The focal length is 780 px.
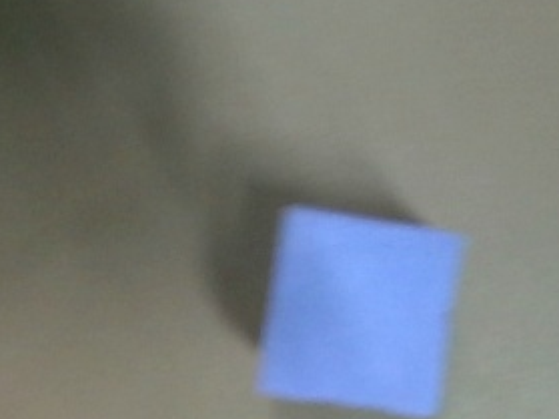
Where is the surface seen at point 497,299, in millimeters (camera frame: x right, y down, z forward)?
(88, 37, 308)

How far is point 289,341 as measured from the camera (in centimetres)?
25.1

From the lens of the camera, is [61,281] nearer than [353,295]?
No

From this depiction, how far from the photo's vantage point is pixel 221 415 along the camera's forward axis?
1.009 ft

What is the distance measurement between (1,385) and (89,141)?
0.341 feet

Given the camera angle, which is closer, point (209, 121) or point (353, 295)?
point (353, 295)

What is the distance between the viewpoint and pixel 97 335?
12.15 inches

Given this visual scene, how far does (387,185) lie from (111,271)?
0.12 meters

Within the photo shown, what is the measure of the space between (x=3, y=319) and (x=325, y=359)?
0.14m

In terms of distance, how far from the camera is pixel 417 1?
308 mm

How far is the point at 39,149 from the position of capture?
31.0 centimetres

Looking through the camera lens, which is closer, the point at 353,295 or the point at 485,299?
the point at 353,295

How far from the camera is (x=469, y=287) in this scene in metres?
0.31

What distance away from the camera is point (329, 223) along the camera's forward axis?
251 mm

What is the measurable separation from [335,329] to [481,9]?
5.70 inches

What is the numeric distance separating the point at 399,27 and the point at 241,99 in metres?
0.07

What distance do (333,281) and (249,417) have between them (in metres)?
0.09

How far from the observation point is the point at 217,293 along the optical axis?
30.8 centimetres

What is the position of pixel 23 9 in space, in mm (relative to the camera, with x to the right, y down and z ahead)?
(-100, -77, 310)

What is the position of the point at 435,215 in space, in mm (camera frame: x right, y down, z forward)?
(62, 3, 308)

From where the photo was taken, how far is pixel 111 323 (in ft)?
1.01
